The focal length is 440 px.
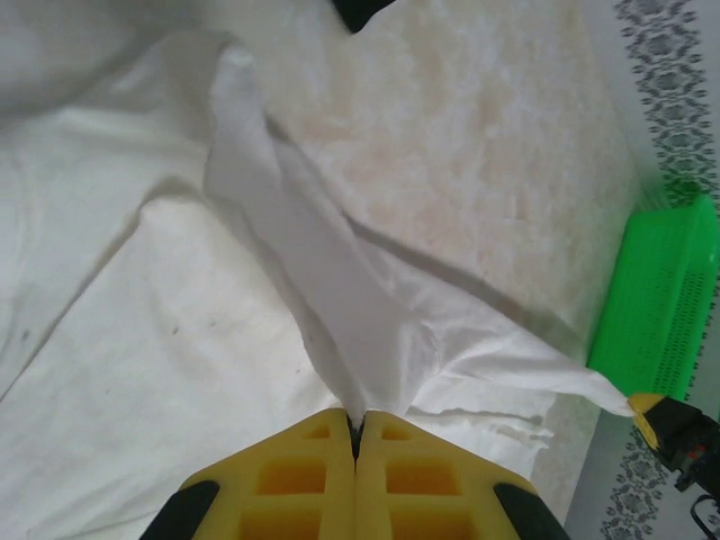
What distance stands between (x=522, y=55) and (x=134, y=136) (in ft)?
1.28

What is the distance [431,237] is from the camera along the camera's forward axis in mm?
390

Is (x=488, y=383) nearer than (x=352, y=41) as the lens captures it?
No

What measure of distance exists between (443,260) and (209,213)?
22.7cm

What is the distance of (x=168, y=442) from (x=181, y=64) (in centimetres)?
21.0

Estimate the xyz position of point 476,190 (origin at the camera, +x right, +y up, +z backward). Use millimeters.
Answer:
(119, 80, -425)

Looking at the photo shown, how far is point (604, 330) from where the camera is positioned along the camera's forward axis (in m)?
0.68

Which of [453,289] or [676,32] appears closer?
[453,289]

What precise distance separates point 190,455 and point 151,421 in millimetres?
36

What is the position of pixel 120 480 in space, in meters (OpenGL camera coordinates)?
(-0.128, -0.114, -0.241)

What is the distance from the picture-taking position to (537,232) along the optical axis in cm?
52.0

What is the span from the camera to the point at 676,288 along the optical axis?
2.032 ft

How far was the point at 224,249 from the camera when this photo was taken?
26.2 cm

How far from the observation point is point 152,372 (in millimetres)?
244

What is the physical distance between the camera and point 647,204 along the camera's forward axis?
77.4cm

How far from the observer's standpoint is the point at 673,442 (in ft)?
1.60
